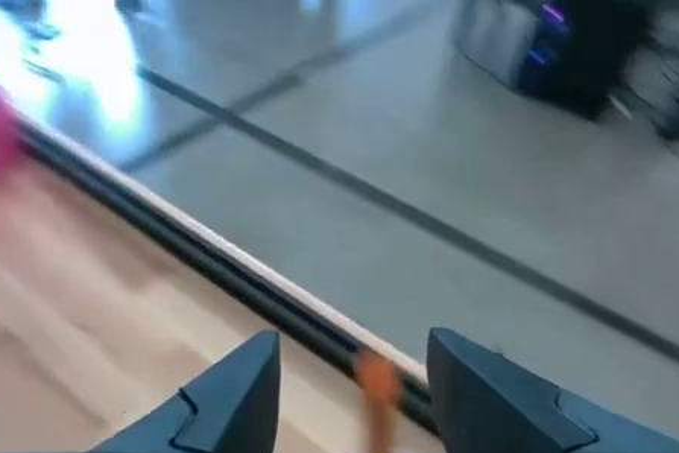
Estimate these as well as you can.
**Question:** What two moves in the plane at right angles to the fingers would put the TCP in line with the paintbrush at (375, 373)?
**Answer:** Right by 1 cm, down by 3 cm

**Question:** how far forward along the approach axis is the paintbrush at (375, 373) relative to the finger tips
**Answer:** Around 4 cm

